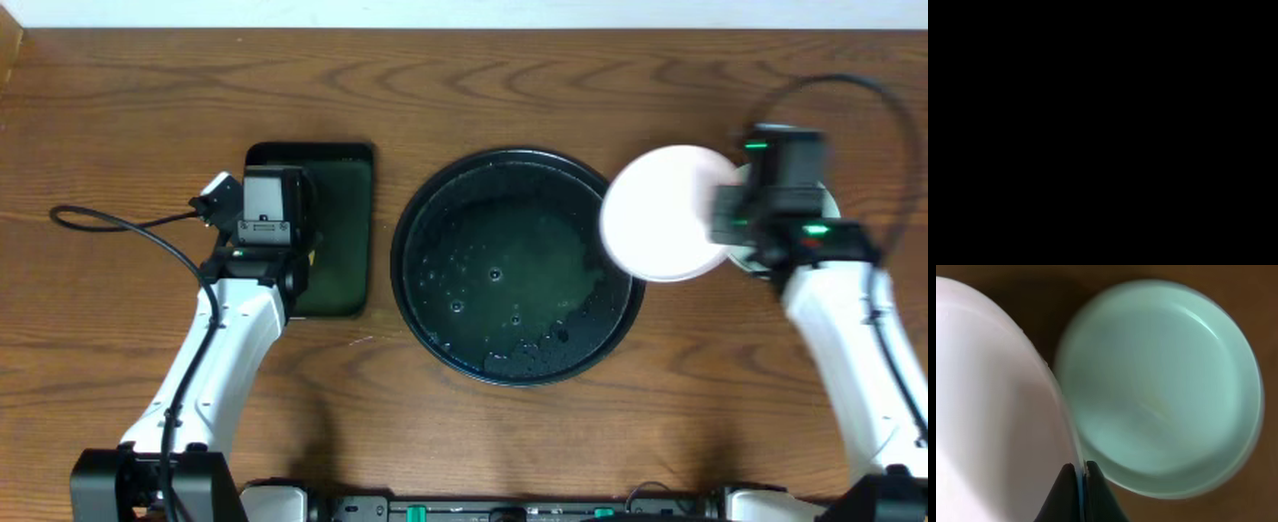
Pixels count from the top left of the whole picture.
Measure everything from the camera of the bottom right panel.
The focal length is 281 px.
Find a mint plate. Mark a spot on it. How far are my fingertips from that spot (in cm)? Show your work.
Where the fingertips would meet: at (1072, 485), depth ≈ 9.5 cm
Mint plate: at (1161, 384), depth ≈ 26.0 cm
Ahead = object depth - fingertip depth = 26.0 - 9.5 = 16.5 cm
Right of the fingertips ≈ 8.3 cm
Down from the fingertips ≈ -3.3 cm
Distance = √(ahead² + right² + down²) = √(16.5² + 8.3² + (-3.3)²) = 18.8 cm
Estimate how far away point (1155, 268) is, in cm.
28.5
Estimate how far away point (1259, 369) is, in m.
0.252
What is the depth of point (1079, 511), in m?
0.071
